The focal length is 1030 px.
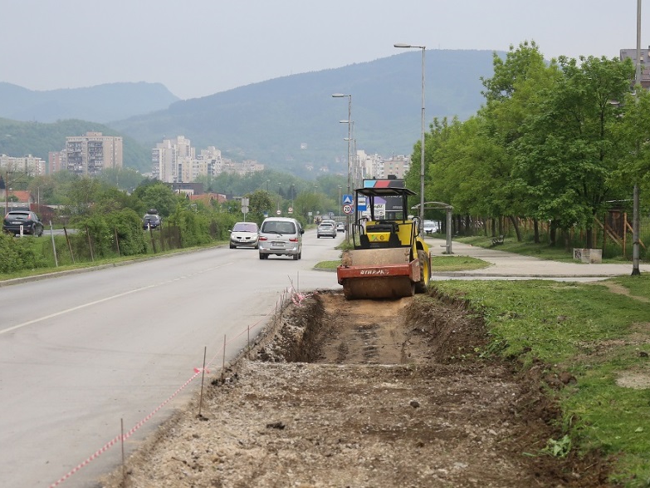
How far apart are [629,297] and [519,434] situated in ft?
41.2

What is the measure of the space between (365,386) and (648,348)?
353cm

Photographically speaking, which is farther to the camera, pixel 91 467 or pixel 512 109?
pixel 512 109

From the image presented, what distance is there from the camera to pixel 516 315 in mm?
17254

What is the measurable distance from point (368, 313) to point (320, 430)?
1428cm

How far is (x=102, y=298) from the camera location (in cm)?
2318

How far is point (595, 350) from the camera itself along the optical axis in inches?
495

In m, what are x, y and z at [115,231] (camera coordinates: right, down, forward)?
(-9.30, -0.55, 46.02)

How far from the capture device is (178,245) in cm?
6107

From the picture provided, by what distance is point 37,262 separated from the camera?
117 ft

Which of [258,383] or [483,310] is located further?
[483,310]

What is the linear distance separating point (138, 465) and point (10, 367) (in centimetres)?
565

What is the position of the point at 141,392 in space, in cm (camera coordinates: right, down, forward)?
(-189, 153, 1067)

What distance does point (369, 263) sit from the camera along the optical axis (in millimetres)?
24899

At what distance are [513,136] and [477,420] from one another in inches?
1904

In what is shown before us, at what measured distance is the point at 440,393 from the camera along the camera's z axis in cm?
1099

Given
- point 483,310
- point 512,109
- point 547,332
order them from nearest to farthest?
point 547,332, point 483,310, point 512,109

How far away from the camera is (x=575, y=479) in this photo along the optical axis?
738 centimetres

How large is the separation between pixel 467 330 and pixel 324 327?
447 centimetres

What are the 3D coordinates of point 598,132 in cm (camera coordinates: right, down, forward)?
(1201, -488, 4460)

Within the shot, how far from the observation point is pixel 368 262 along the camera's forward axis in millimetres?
24963

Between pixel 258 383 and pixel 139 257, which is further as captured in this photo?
pixel 139 257

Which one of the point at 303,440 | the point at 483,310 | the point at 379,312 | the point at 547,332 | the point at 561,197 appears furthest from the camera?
the point at 561,197
